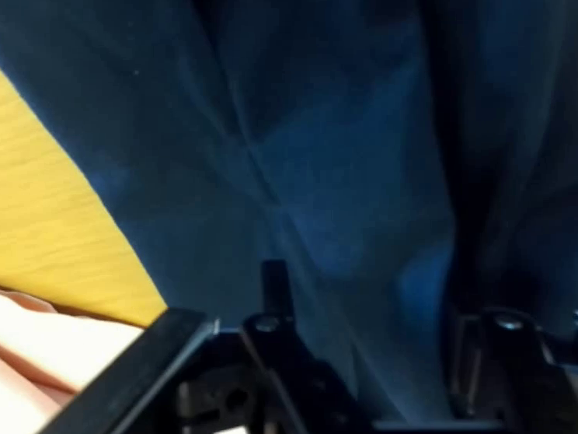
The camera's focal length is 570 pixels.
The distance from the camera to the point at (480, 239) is 16.7 centimeters.
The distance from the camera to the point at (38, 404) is 23.7 centimeters.
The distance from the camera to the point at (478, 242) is 16.8 centimeters.
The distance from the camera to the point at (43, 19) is 14.9 centimeters.
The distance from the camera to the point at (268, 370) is 10.3 centimeters.
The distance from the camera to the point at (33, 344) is 24.0 centimeters.
